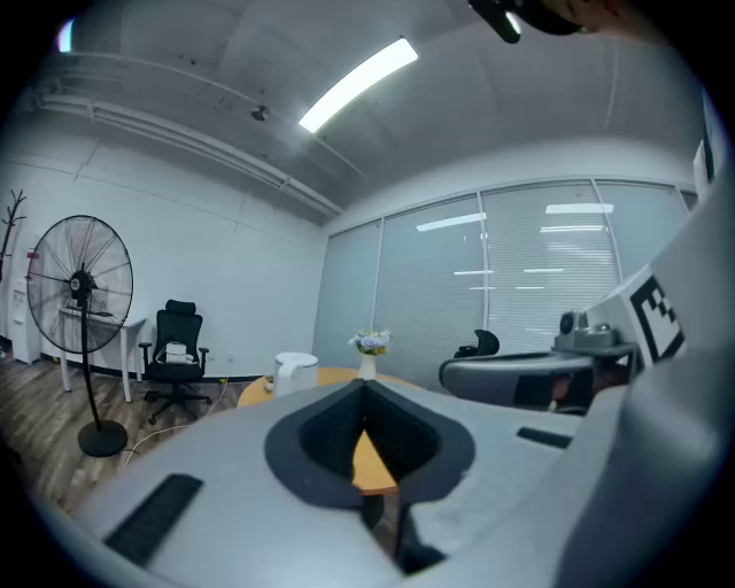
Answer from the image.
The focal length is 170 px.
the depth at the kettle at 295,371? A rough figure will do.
42 centimetres
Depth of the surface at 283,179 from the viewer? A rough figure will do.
187 centimetres
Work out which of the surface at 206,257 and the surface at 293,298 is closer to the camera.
The surface at 206,257
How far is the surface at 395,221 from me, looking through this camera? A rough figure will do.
191 centimetres
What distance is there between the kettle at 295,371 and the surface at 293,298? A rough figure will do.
227 centimetres
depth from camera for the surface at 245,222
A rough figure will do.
198 centimetres
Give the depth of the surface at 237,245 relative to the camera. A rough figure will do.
192 centimetres
